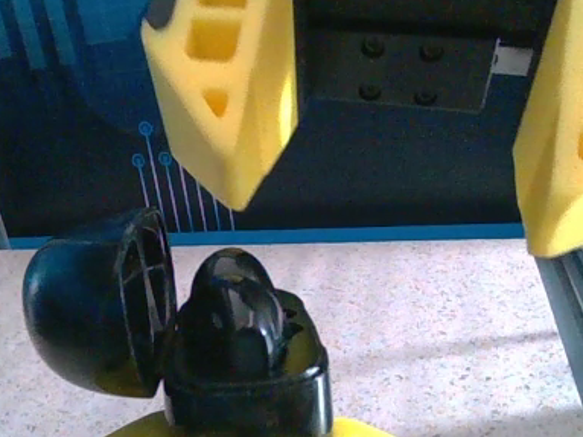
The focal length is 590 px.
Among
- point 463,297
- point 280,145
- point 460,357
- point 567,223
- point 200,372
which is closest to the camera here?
point 200,372

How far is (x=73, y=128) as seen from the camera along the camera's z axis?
72.8 centimetres

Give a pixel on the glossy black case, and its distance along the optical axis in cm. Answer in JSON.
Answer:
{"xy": [245, 354], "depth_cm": 6.3}

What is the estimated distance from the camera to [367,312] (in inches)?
19.47

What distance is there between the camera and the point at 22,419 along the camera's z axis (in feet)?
1.342

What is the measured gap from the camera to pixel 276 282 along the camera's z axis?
22.27 inches

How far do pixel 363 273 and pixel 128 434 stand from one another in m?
0.497

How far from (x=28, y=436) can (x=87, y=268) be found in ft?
1.277

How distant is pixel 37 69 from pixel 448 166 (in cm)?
49.7

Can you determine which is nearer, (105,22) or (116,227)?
(116,227)

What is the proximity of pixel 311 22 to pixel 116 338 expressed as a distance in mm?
129

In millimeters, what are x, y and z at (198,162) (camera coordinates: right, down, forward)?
(-19, -11, 118)

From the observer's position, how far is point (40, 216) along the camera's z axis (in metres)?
0.788

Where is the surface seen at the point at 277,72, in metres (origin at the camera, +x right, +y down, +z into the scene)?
(-0.003, -0.032, 0.133)

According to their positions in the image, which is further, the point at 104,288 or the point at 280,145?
the point at 280,145

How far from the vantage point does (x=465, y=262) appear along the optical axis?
22.03 inches

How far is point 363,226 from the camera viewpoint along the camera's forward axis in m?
0.692

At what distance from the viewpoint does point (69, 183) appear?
75.8 centimetres
